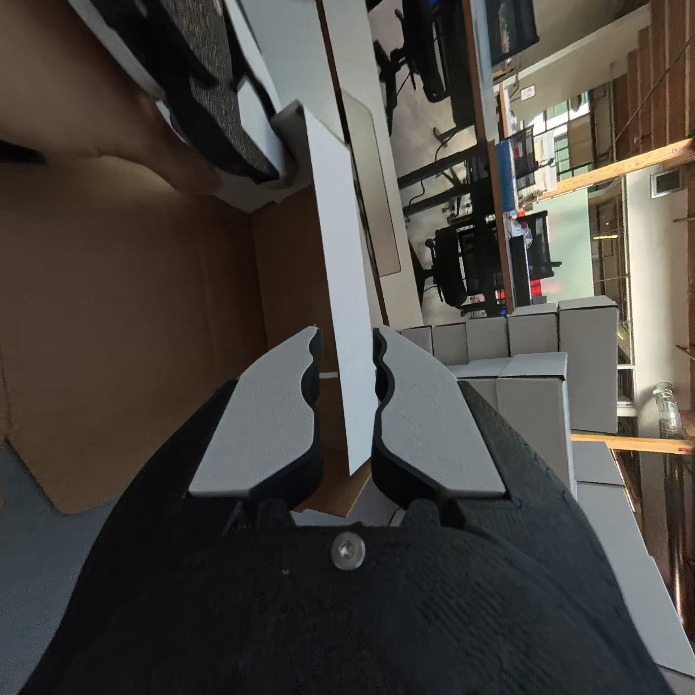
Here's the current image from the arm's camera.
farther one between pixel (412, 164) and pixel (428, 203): pixel (412, 164)
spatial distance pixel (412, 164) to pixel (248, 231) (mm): 3154
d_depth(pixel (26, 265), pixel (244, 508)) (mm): 76
